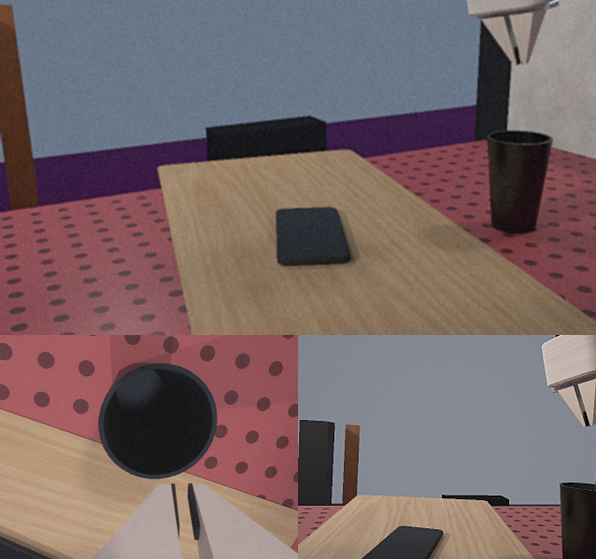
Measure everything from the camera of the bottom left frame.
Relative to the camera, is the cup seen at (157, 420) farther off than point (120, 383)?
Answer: Yes
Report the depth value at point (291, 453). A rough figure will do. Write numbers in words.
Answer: Thirty-three centimetres
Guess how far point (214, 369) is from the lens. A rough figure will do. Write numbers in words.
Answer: Twenty-nine centimetres
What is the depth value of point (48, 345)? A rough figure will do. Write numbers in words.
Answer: Twenty-six centimetres
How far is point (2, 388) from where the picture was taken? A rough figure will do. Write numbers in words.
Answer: Twenty-seven centimetres
